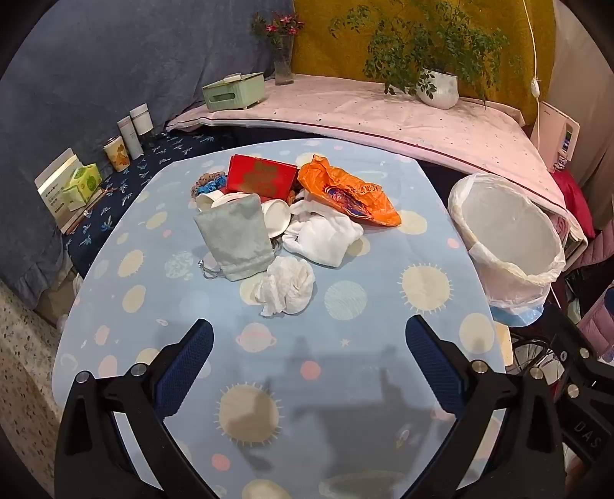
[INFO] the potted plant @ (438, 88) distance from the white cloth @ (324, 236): 28.4 in
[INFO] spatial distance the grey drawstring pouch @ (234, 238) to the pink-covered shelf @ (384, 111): 22.7 in
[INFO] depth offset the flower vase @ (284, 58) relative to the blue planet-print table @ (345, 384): 27.4 in
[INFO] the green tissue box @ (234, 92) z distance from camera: 23.9 in
